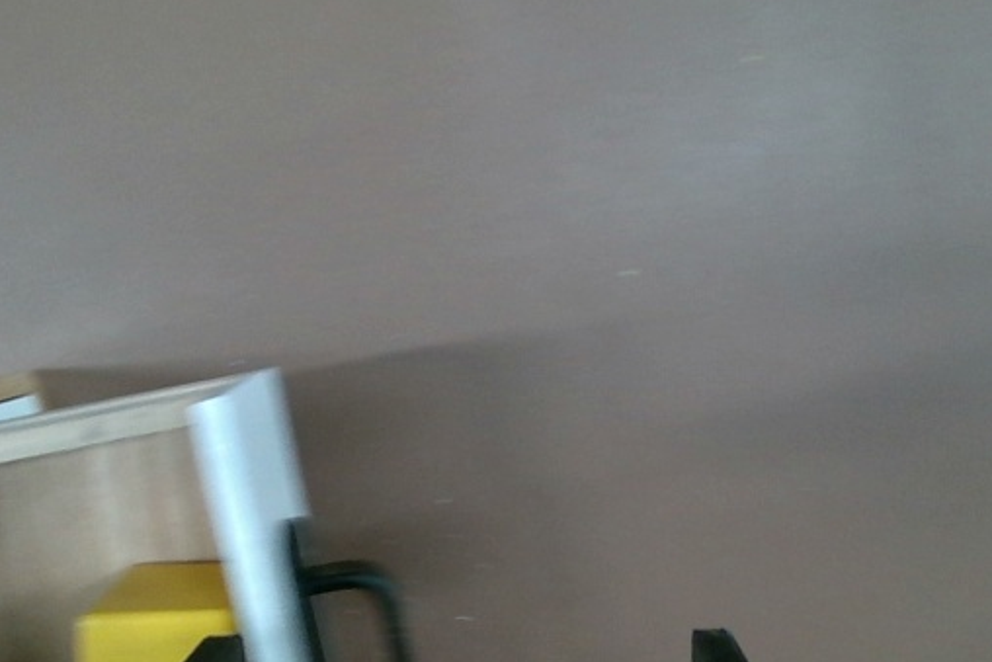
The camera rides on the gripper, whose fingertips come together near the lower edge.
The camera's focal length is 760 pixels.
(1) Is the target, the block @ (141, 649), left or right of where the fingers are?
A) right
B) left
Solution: B
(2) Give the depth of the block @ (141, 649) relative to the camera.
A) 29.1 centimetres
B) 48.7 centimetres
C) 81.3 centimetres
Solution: A
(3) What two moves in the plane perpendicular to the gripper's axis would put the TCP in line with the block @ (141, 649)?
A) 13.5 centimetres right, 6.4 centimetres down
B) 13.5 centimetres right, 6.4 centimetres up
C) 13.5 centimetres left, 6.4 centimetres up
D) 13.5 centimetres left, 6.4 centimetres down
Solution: D
